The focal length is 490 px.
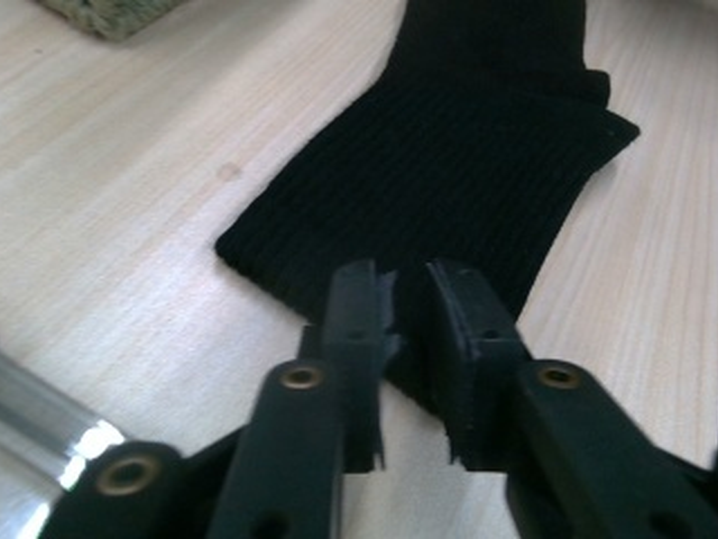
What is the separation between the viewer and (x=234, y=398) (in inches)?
4.07

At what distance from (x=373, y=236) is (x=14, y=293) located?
0.254ft

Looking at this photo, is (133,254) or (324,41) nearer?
(133,254)

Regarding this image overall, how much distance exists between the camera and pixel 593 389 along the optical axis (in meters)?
0.065

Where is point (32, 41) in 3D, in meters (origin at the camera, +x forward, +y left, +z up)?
(0.132, 0.089, 0.062)

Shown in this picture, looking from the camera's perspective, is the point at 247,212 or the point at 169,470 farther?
the point at 247,212

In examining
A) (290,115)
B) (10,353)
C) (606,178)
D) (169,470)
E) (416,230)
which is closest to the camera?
(169,470)

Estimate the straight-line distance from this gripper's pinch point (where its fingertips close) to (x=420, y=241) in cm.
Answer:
1.5

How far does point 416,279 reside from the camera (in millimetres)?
105

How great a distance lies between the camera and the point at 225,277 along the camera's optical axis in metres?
0.115

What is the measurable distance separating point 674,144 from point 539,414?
182 mm

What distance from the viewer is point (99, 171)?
119 mm

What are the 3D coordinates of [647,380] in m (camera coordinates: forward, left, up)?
(0.136, -0.081, -0.031)

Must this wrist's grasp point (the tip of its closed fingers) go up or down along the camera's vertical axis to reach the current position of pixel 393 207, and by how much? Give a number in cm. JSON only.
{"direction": "up", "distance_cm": 2.3}

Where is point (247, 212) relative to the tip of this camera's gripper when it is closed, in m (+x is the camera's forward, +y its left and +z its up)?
(0.010, 0.037, 0.022)

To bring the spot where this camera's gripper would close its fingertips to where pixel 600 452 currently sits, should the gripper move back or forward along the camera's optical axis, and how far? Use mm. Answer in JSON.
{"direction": "back", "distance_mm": 59}

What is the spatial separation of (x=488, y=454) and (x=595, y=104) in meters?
0.156

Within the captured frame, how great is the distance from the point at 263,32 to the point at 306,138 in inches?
1.77

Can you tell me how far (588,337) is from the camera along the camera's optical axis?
0.137 meters

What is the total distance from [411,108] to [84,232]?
100 millimetres

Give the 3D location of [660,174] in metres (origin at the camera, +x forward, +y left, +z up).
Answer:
(0.183, -0.114, 0.036)

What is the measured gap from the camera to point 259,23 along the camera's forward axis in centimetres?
16.0

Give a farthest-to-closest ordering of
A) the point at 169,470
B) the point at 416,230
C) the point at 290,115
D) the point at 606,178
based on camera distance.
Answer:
the point at 606,178, the point at 290,115, the point at 416,230, the point at 169,470

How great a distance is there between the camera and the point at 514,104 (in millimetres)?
167

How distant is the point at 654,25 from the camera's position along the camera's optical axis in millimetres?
239
